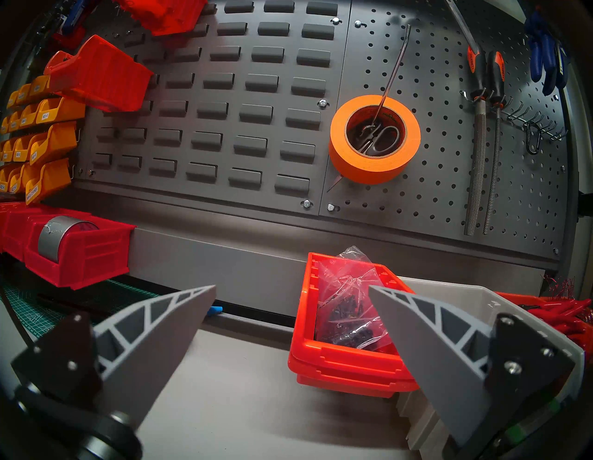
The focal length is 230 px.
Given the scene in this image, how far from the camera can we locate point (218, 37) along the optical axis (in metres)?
0.334

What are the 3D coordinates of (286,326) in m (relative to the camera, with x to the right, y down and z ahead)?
(-0.011, 0.190, 0.427)

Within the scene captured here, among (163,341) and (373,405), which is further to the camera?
(373,405)

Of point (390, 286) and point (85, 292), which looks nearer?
point (390, 286)

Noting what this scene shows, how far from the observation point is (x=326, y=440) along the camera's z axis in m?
0.197

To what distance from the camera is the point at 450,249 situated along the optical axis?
1.048 feet

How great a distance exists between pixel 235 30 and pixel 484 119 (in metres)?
0.414

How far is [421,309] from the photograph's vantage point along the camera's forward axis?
0.080 meters

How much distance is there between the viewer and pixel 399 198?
0.320 metres

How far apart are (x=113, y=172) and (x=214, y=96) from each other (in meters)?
0.231

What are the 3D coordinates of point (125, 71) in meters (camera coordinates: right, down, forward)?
(-0.259, -0.243, 0.287)

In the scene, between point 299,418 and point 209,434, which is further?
point 299,418

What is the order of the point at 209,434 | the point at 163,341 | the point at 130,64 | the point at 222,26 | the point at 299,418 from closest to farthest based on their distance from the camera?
the point at 163,341 < the point at 209,434 < the point at 299,418 < the point at 130,64 < the point at 222,26

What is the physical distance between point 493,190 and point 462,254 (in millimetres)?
107

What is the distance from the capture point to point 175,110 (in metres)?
0.348

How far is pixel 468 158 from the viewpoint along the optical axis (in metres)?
0.303

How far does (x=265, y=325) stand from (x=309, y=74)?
43.8 cm

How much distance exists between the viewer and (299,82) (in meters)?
0.322

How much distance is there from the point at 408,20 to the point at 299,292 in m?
0.471

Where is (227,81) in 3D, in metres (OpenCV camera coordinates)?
(-0.104, -0.233, 0.333)

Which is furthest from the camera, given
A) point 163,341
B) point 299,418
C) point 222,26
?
point 222,26

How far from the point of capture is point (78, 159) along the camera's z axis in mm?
380

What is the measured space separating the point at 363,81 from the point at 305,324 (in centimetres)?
34.3
